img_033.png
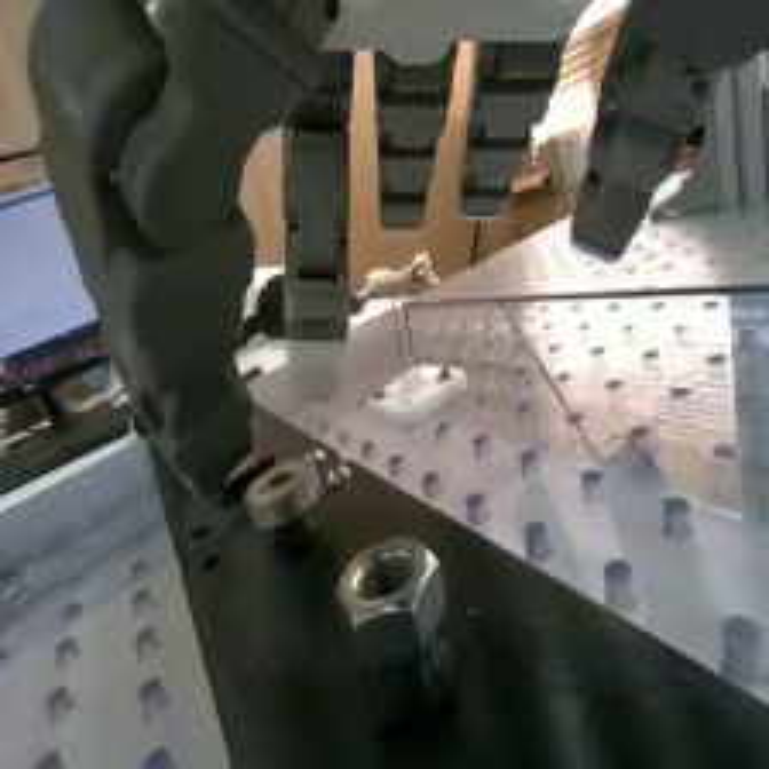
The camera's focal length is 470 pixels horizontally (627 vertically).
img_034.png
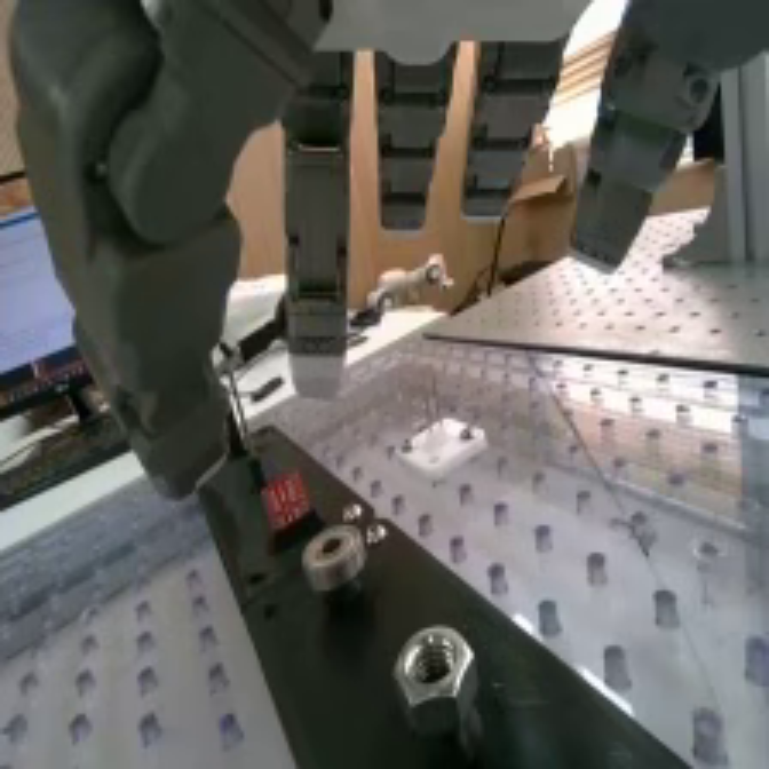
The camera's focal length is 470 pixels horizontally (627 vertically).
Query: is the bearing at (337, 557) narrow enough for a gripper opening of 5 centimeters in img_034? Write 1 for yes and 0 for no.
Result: 1
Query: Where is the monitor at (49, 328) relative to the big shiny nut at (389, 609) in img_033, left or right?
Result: left
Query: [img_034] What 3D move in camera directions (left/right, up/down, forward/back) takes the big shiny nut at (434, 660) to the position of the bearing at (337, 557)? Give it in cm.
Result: left by 3.0 centimeters; up by 0.7 centimeters; forward by 4.7 centimeters
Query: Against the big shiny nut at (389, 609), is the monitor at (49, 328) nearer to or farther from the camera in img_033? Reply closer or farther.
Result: farther
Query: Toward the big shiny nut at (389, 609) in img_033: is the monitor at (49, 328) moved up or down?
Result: down
